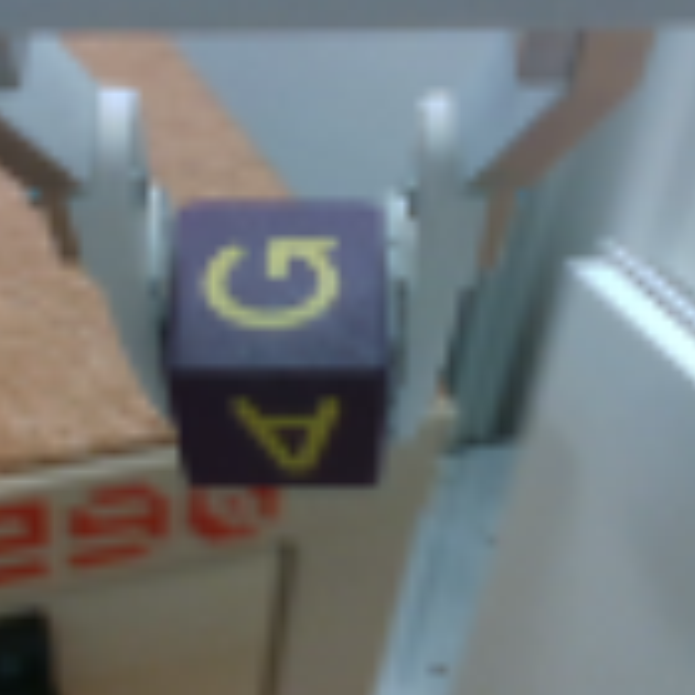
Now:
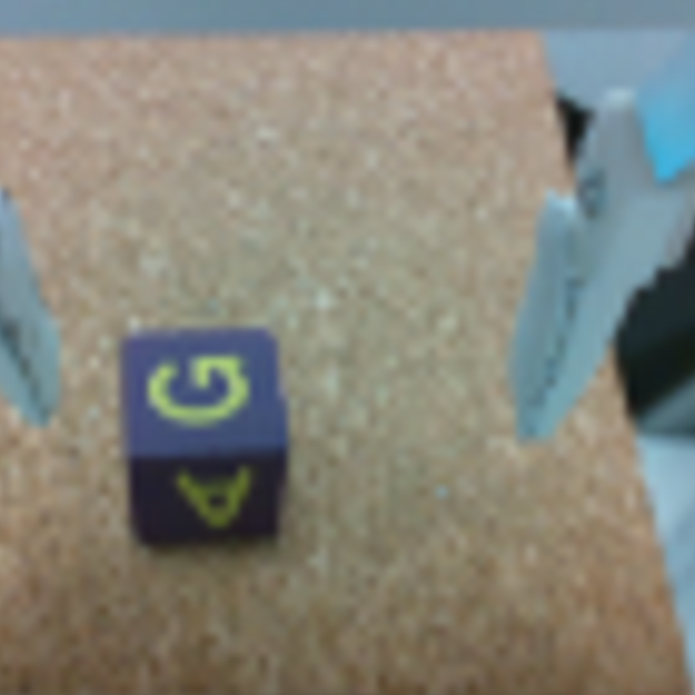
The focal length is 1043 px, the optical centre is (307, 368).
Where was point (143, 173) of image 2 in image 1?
out of view
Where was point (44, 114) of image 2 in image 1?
out of view
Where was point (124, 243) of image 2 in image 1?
out of view
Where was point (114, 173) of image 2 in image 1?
out of view
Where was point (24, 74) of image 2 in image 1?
out of view
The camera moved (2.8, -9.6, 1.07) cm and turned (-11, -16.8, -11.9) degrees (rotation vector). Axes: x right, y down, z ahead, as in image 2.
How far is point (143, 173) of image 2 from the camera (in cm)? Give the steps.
Match in image 1: out of view, so can't triangulate
Depth: about 31.7 cm
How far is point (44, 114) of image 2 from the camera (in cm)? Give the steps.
Match in image 1: out of view, so can't triangulate
Depth: about 33.2 cm
